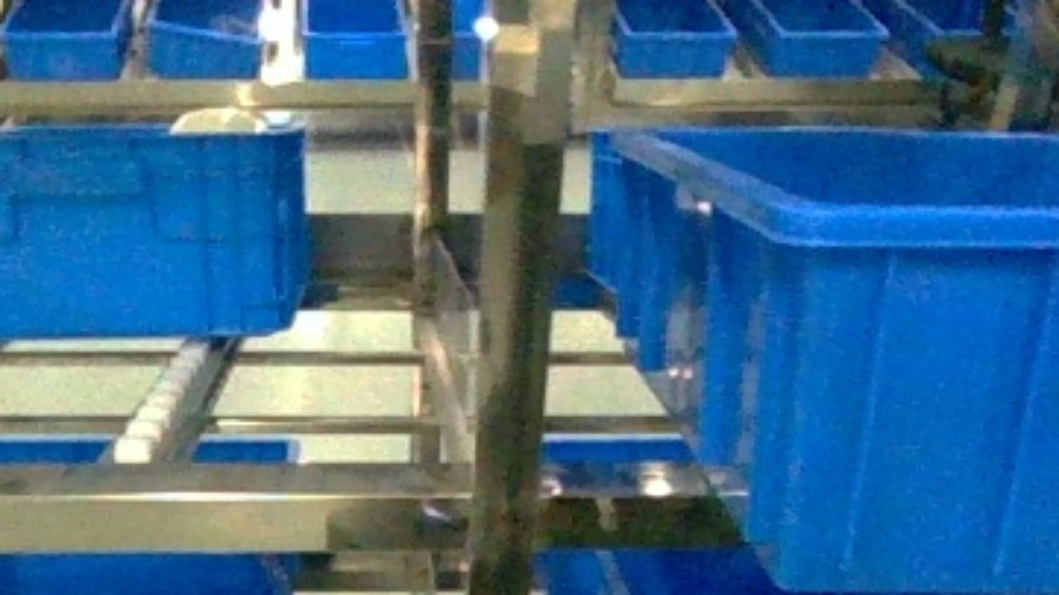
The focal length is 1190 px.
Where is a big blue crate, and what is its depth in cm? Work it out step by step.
Location: (39, 233)
Endpoints: (95, 126), (98, 334)
Span in pixels = sqrt((98 - 95)^2 + (334 - 126)^2) = 208 px
Real span: about 16.5 cm
Distance from the camera = focal length * real span / span in pixels = 1190 * 16.5 / 208 = 94.4 cm
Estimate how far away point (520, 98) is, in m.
0.564
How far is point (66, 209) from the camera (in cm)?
93.6
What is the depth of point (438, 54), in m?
1.248
